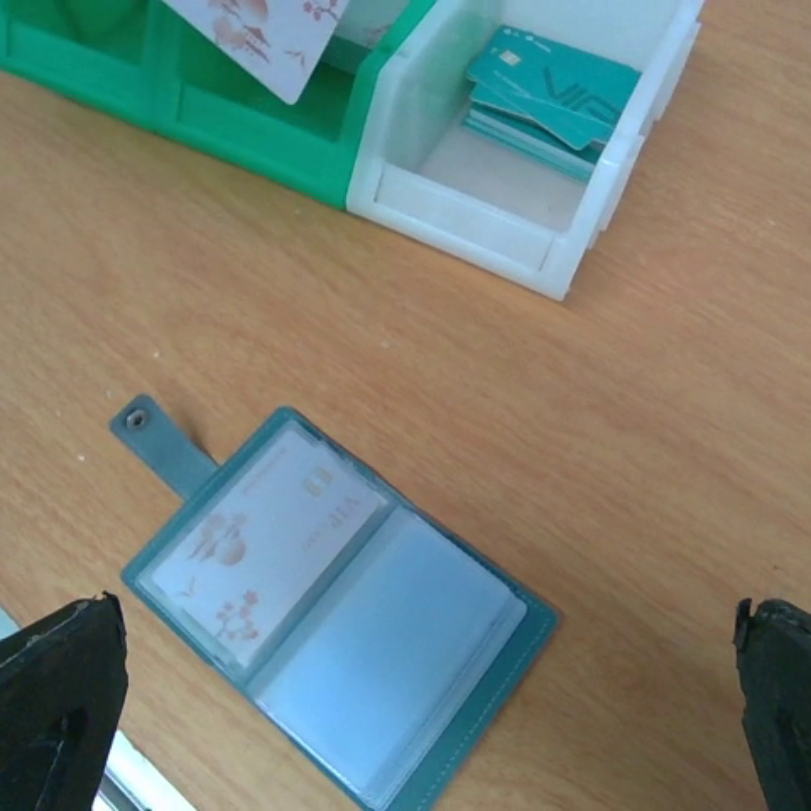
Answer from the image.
1. Suppose a grasp at the current spot misses the white credit card at (x=262, y=548). Seen from the camera, which side of the white credit card at (x=262, y=548) did the empty grasp land on, left or right?
Right.
2. If the white flower-printed card at (x=277, y=38) switched sides relative to the gripper, would it end up on the camera's right?
Yes.
